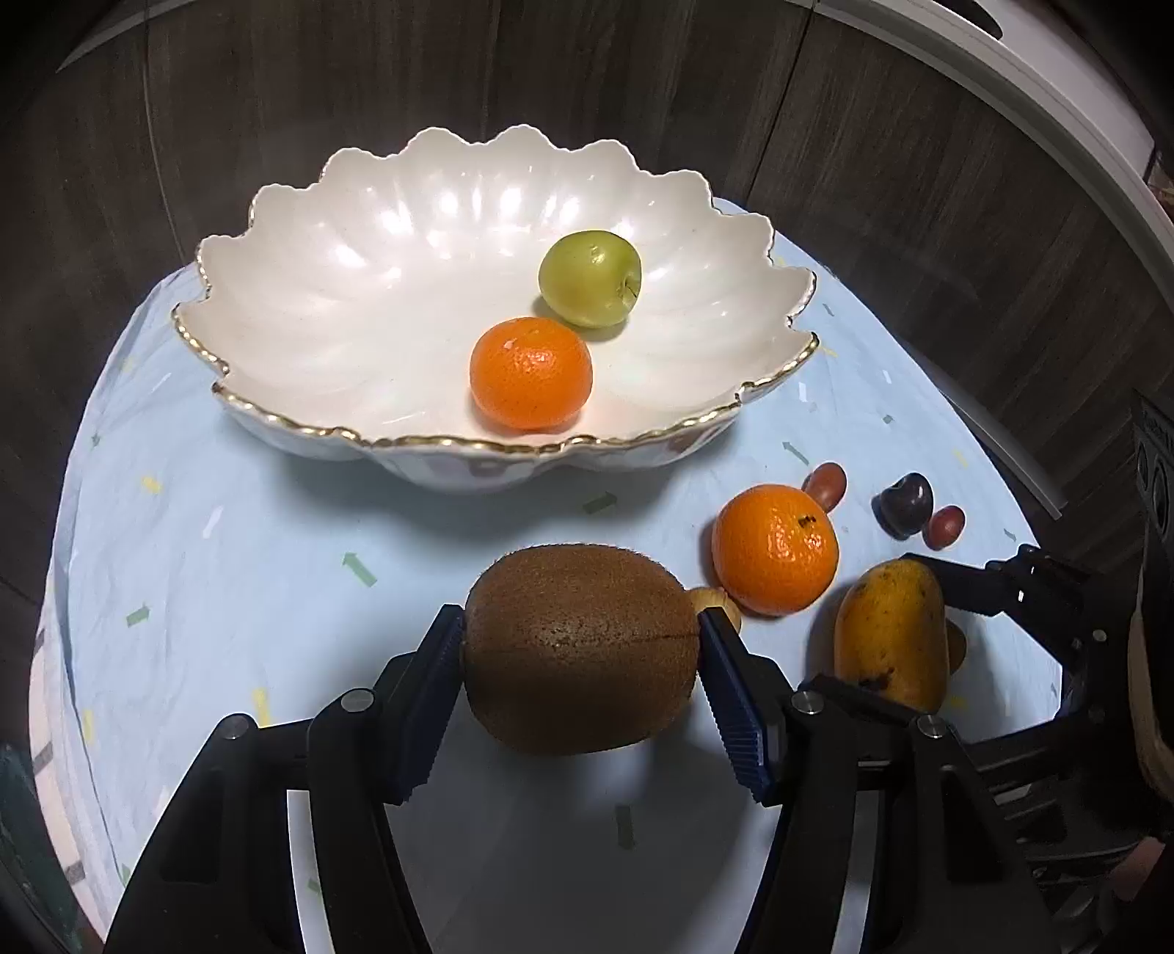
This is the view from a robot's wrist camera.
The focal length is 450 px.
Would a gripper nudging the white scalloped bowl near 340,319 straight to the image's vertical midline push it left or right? right
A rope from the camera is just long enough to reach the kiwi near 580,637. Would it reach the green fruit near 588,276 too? no
